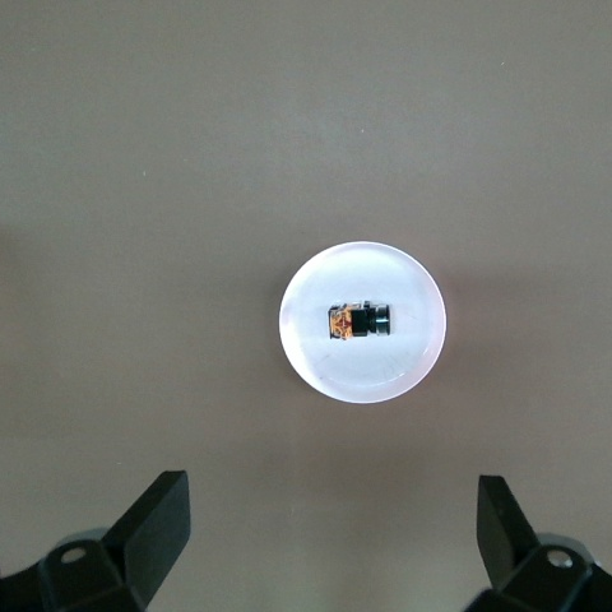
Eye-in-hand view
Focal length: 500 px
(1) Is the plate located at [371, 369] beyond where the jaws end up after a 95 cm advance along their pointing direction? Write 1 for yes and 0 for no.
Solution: 0
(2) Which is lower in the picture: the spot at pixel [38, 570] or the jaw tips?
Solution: The spot at pixel [38, 570]
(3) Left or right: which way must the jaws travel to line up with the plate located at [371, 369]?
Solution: Right
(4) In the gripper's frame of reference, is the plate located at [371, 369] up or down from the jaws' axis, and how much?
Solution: Down 5.7 cm
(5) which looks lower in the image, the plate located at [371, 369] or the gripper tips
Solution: The gripper tips
